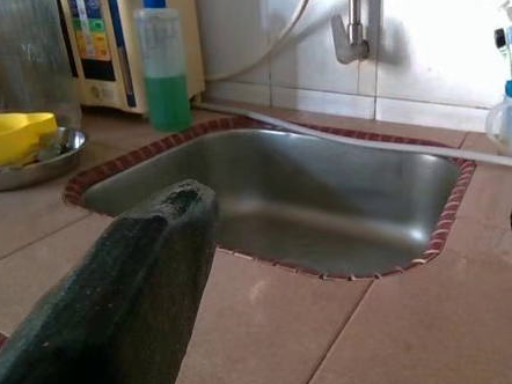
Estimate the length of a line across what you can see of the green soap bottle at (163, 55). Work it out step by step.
Real size: about 5.4 cm
Edges: (143, 59), (183, 53)
Apparent size = sqrt((183 - 143)^2 + (59 - 53)^2) = 40 px
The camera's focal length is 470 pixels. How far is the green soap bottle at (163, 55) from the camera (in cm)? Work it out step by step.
Depth = focal length * real size / apparent size = 470 * 5.4 / 40 = 63.5 cm
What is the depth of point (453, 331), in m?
0.298
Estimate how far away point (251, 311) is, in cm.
31.7
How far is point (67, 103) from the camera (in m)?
0.671
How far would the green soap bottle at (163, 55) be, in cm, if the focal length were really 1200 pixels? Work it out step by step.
Depth = focal length * real size / apparent size = 1200 * 5.4 / 40 = 162.0 cm
